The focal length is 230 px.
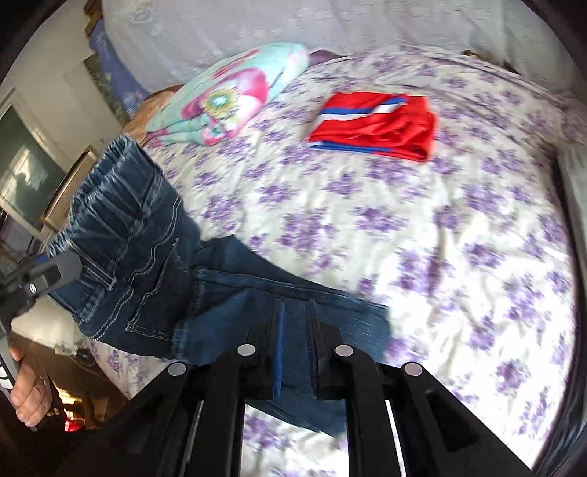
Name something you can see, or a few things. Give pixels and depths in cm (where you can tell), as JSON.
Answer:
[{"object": "purple-flowered bedsheet", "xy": [440, 238], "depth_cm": 24.4}, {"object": "jeans", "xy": [154, 264]}, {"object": "folded teal floral blanket", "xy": [228, 95], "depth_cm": 40.3}]

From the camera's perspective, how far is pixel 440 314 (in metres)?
0.205

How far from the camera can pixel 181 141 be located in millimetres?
528

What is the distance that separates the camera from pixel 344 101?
372 millimetres

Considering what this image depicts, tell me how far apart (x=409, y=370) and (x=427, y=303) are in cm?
18.7

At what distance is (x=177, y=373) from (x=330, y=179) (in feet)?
1.061

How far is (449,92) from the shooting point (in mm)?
319

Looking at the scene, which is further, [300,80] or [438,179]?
[300,80]

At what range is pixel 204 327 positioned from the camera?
0.788 ft

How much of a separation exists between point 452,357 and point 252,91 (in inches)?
23.90

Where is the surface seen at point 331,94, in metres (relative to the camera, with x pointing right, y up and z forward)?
(0.091, 0.388, 0.463)

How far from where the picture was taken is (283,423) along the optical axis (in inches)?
7.59

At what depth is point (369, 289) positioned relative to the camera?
24.1cm

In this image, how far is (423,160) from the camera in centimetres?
30.3

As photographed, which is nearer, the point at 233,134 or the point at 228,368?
the point at 228,368

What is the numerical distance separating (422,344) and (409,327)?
2.5 centimetres

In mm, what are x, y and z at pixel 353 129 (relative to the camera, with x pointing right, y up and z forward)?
(101, 206, 339)

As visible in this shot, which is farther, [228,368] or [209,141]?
[209,141]
